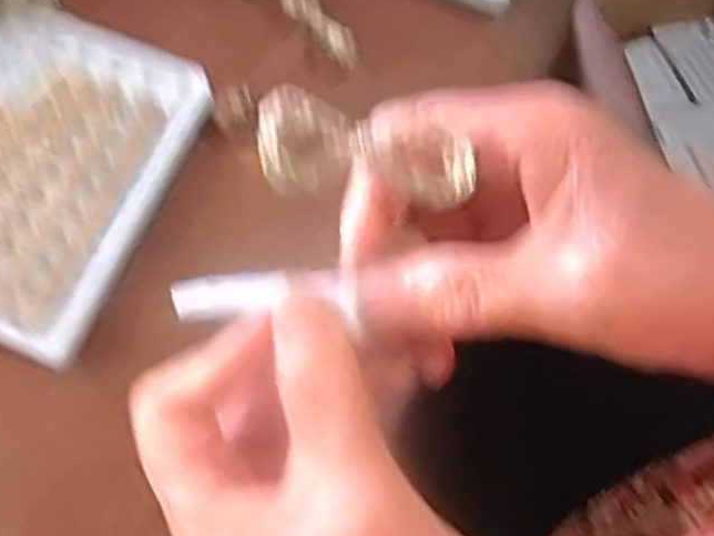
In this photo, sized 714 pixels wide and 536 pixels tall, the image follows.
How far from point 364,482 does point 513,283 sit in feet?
0.190

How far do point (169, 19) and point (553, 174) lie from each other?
24.4 cm

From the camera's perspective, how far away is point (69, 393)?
34.5 centimetres

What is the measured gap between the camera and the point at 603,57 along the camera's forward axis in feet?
2.737

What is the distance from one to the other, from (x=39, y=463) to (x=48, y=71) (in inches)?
6.27

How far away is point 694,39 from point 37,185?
98.8 centimetres

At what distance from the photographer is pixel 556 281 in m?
0.207

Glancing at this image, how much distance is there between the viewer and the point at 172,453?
0.726 ft

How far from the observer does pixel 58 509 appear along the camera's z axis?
0.329 meters

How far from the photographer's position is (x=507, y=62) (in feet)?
1.245

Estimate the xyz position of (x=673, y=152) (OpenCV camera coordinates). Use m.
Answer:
(0.379, -0.139, 1.066)

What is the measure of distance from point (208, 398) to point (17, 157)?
7.07 inches

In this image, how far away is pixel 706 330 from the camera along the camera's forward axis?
0.217m

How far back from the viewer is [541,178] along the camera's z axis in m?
0.215

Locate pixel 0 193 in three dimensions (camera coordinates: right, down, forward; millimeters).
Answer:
(-142, -30, 352)

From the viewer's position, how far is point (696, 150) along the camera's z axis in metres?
1.054

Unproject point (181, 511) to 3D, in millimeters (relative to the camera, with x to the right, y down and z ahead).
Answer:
(-43, 59, 217)
